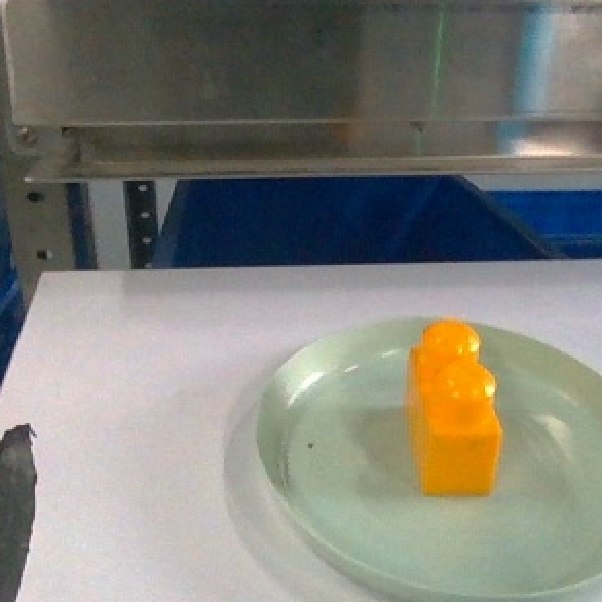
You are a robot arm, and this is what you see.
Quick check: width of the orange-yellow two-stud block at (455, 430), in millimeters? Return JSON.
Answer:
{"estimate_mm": 39}
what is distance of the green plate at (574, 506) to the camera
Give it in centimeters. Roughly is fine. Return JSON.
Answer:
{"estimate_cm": 36}
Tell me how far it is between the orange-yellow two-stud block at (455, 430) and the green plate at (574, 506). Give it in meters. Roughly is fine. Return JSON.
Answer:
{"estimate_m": 0.07}
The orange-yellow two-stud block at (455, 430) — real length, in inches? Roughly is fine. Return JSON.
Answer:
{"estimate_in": 3}
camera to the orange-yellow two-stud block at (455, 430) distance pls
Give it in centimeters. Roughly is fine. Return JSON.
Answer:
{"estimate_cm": 34}
